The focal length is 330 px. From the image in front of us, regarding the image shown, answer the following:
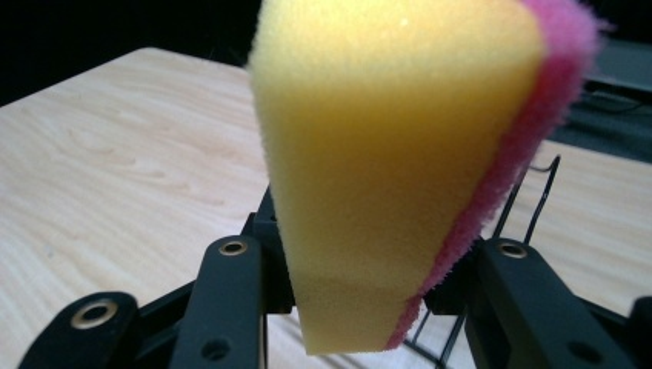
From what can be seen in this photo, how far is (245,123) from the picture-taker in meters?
0.41

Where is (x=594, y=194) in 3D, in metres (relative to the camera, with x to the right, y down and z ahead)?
(0.242, 0.008, 0.296)

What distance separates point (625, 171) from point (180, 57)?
2.074 feet

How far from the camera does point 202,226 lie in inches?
11.50

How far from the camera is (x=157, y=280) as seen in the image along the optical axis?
0.26 metres

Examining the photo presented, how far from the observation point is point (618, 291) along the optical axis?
0.755 ft

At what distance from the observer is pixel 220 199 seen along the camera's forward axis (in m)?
0.32

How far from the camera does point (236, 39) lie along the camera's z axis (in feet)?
4.63

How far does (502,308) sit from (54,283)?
31.7 cm

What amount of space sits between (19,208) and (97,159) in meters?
0.08

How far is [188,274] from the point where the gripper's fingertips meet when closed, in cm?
19.4

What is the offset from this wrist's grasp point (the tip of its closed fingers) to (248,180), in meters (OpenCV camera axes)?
(-0.085, -0.013, 0.221)

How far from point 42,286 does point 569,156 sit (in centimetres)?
48.7

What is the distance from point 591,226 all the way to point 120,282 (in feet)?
1.24

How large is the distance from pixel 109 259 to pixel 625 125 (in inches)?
76.94

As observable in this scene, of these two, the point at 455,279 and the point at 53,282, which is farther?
the point at 53,282

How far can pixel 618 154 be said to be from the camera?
4.378ft

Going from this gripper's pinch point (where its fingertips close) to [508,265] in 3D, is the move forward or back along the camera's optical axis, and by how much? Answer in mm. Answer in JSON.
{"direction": "back", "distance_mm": 43}

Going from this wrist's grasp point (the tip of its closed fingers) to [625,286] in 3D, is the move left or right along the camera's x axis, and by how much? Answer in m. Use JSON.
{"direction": "right", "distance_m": 0.202}

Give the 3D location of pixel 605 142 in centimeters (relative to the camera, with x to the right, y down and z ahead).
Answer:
(118.3, -18.3, 139.6)

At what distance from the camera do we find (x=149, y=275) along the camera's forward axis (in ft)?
0.85

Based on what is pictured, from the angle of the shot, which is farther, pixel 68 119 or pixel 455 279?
pixel 68 119

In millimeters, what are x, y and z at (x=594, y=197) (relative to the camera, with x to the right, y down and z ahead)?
(239, 11, 293)

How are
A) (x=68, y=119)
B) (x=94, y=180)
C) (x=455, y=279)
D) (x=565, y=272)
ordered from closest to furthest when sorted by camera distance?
(x=455, y=279), (x=565, y=272), (x=94, y=180), (x=68, y=119)

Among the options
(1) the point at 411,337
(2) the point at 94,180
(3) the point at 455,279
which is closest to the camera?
(3) the point at 455,279

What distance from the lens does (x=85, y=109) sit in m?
0.46

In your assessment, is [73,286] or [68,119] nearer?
[73,286]
